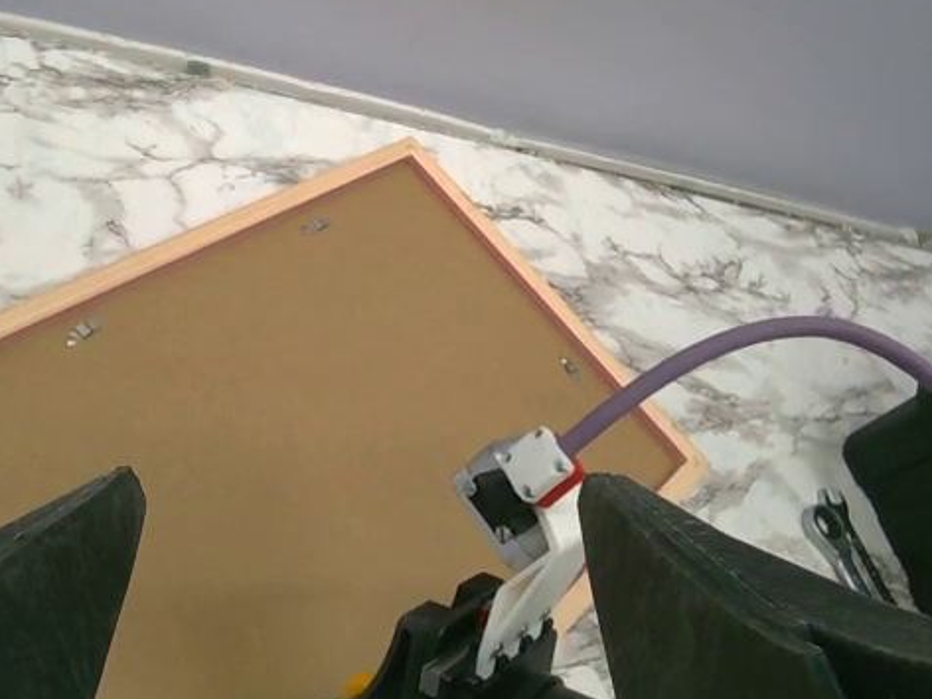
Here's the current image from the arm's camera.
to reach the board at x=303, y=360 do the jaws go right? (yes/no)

No

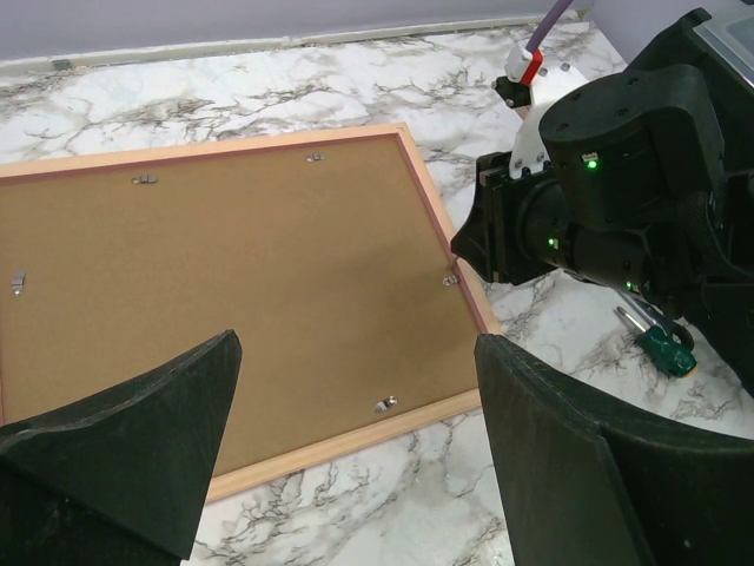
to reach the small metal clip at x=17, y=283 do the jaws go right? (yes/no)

No

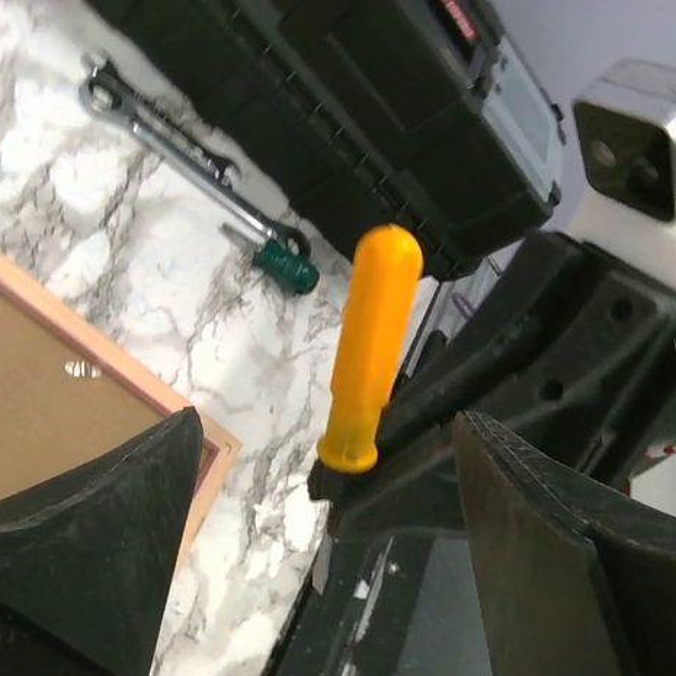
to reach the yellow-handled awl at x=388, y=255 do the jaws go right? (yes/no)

Yes

